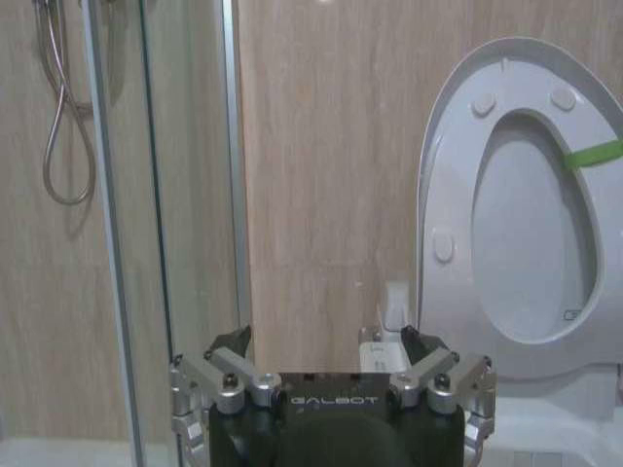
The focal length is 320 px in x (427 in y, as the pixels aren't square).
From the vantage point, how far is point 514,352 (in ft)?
1.64

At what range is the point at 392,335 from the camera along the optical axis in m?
0.71

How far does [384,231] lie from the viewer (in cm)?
86.8

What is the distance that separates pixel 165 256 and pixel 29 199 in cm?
80.2

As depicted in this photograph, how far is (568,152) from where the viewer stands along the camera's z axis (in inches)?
21.42

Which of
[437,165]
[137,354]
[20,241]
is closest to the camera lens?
[137,354]

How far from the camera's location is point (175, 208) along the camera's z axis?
0.56 meters

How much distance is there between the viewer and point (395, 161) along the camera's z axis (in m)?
0.85

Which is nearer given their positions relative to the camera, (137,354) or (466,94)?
(137,354)

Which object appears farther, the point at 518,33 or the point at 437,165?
the point at 518,33

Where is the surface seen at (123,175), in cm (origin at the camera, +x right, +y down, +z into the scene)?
(-26.5, -6.4, 43.9)

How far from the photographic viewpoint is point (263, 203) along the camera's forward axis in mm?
885

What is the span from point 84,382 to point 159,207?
82.1cm

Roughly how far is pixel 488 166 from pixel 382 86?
352mm

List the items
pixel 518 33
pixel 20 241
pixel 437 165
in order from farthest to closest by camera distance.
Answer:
pixel 20 241 > pixel 518 33 > pixel 437 165

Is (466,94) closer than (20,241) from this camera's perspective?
Yes

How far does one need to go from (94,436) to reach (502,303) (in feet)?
3.97

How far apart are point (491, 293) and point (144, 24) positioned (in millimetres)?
685

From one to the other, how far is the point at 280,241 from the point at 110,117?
507 mm

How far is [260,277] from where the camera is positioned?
2.946 ft

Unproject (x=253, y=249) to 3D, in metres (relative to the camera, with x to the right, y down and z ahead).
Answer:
(-0.170, 0.027, 0.896)

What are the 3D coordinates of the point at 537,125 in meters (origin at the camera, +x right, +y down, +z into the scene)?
(0.411, -0.152, 0.572)

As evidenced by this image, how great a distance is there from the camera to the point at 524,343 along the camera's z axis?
50.0 cm
